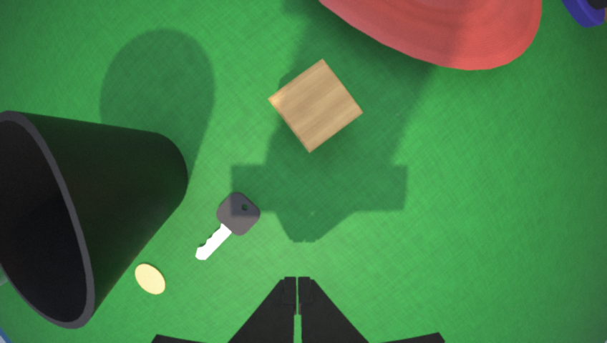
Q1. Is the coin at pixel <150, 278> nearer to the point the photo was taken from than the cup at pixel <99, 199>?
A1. no

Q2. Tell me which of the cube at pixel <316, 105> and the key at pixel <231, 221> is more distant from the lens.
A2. The key lies farther out.

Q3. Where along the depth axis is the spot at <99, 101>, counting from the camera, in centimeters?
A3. Estimated at 13.5 cm.

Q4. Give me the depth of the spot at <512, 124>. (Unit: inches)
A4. 5.6 in.

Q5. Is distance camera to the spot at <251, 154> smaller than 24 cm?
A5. yes

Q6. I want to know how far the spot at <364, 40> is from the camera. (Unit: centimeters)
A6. Close to 13.4 cm.

